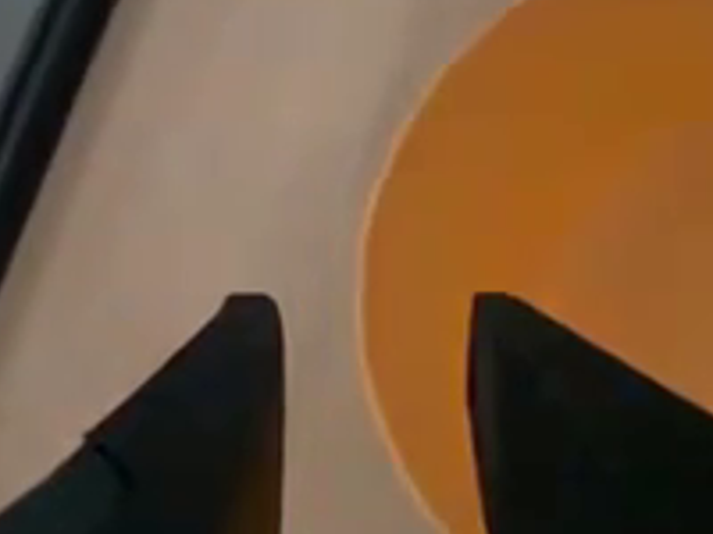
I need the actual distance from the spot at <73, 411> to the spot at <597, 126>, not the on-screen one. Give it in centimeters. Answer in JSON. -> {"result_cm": 19}
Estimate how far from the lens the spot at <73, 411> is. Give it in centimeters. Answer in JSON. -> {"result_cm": 38}
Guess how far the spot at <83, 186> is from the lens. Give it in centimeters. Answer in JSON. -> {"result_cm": 41}
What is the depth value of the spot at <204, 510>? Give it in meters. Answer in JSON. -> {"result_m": 0.07}
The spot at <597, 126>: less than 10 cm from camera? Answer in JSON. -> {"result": false}
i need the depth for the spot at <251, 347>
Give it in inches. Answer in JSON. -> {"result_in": 4}
